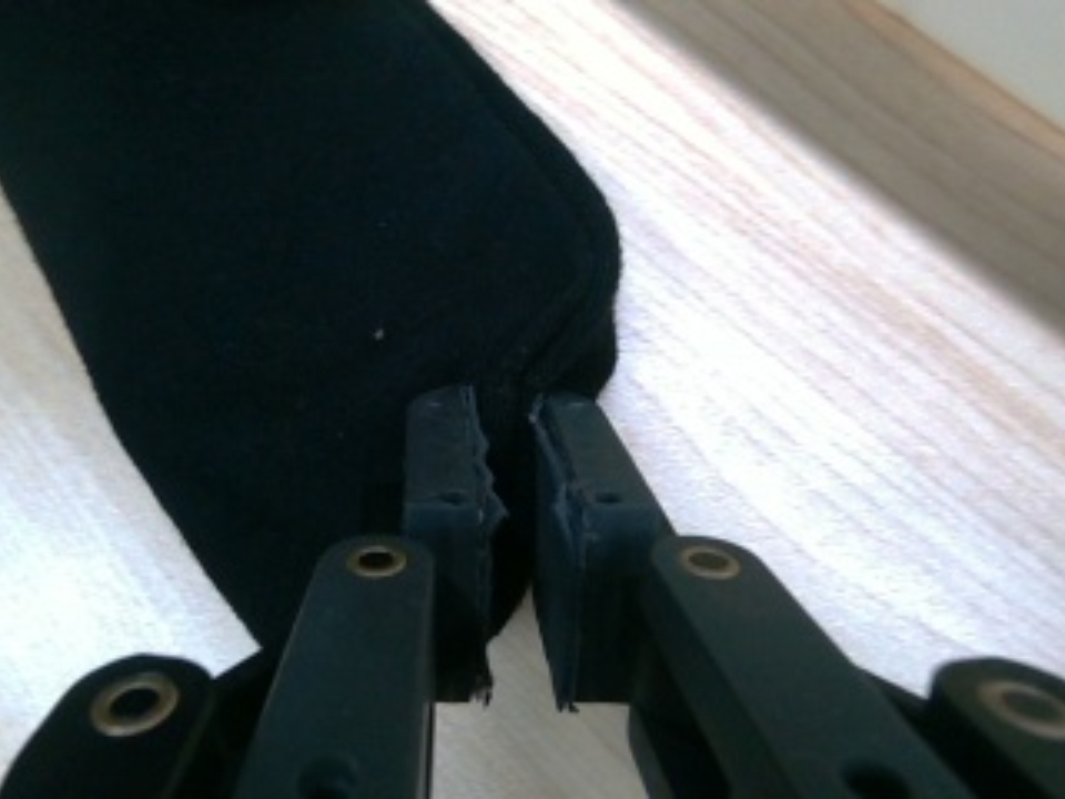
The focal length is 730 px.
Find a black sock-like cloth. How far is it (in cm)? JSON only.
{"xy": [321, 231], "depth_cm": 11.5}
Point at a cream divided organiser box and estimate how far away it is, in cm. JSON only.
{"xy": [1056, 48], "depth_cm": 9.4}
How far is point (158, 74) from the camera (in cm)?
12.5
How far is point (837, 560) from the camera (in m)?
0.107
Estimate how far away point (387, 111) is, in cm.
11.6
